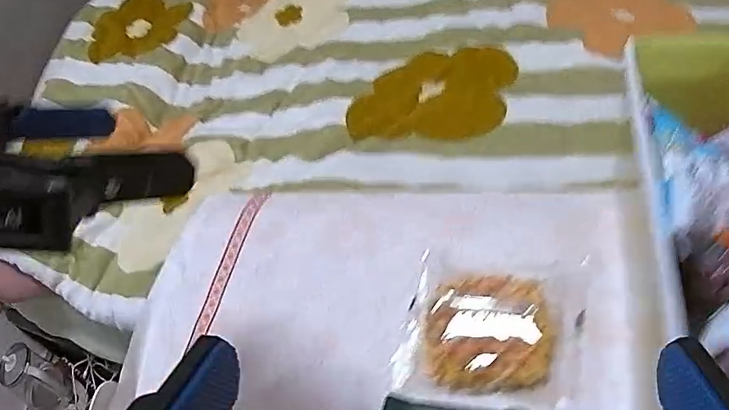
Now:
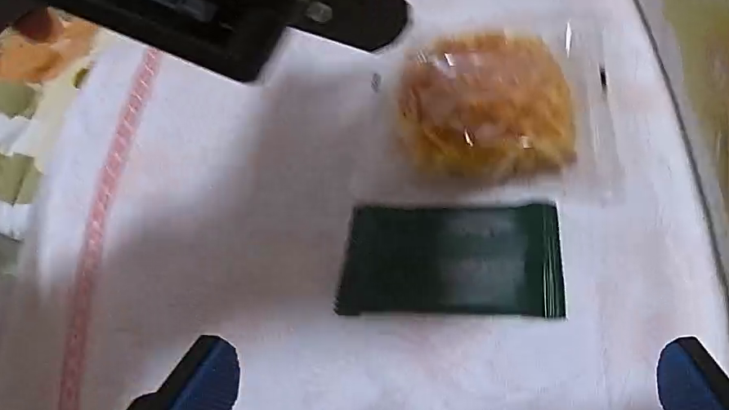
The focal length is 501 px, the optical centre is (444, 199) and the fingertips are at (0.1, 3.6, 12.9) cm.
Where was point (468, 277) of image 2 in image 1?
out of view
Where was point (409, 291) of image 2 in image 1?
out of view
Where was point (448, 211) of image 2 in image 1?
out of view
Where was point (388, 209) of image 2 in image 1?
[408, 402]
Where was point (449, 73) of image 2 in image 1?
[460, 309]
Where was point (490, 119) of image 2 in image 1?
[485, 351]
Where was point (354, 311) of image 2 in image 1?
out of view
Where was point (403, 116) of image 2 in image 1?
[426, 338]
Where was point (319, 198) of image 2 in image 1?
[362, 383]
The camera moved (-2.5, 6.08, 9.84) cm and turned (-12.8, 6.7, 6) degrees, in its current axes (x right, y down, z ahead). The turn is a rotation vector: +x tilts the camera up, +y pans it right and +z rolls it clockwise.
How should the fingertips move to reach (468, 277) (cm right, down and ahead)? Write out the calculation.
Match in image 1: out of view, so can't triangulate
Depth by eye ≈ 21.5 cm
Right of the camera = (x - centre x) * depth / focal length = (468 - 444) * 21.5 / 501 = 1.0 cm
Down from the camera = (y - centre y) * depth / focal length = (277 - 199) * 21.5 / 501 = 3.3 cm
Offset = (right, down, depth) - fingertips = (1.0, 3.3, 21.5) - (0.1, 3.6, 12.9) = (0.9, -0.3, 8.6) cm
Between the fingers? no
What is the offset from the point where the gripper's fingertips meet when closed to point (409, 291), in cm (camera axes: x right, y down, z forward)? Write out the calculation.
Match in image 1: out of view, so can't triangulate
Depth by eye ≈ 21.6 cm
Right of the camera = (x - centre x) * depth / focal length = (409 - 444) * 21.6 / 501 = -1.5 cm
Down from the camera = (y - centre y) * depth / focal length = (291 - 199) * 21.6 / 501 = 4.0 cm
Offset = (right, down, depth) - fingertips = (-1.5, 4.0, 21.6) - (0.1, 3.6, 12.9) = (-1.6, 0.4, 8.7) cm
Between the fingers? no
